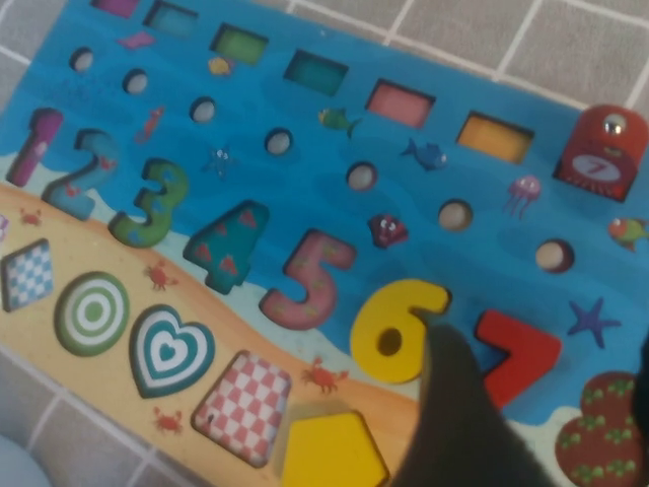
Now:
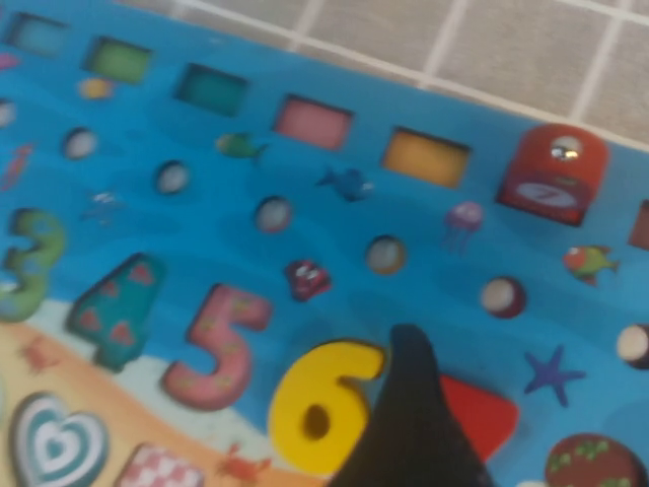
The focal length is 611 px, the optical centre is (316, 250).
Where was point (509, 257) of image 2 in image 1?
[560, 222]
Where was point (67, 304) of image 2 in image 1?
[186, 238]
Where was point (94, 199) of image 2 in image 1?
[214, 154]
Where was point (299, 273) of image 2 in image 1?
[382, 224]
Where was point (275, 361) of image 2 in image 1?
[356, 294]
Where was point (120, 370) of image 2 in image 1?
[226, 293]
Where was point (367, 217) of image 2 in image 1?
[442, 183]
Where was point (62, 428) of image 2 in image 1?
[175, 336]
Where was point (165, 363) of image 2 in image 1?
[264, 290]
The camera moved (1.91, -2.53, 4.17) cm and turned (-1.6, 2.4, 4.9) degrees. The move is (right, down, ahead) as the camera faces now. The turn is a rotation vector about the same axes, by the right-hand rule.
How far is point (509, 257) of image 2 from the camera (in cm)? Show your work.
In image 1: (560, 222)
Lens distortion: small
Corrected for the turn = (560, 222) rotated by (1.6, -2.4, -4.9) degrees = (527, 186)
Shift in y = 186 - 257 = -71 px
Pixels from centre = 186 - 250 = -64 px
Depth = (focal length * move down - pixels from centre * move ahead) / shift = (611 * (-2.53) - (-64) * 4.17) / (-71) = (-1545.83 - (-266.88)) / (-71) = -1278.95 / (-71) = 18.0 cm
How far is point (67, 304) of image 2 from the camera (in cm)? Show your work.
In image 1: (186, 238)
Lens distortion: small
Corrected for the turn = (186, 238) rotated by (1.6, -2.4, -4.9) degrees = (158, 233)
Shift in x = 158 - 67 = 91 px
Pixels from centre = 158 - 316 = -158 px
Depth = (focal length * move right - pixels from centre * move ahead) / shift = (611 * 1.91 - (-158) * 4.17) / 91 = (1167.01 - (-658.86)) / 91 = 1825.87 / 91 = 20.1 cm
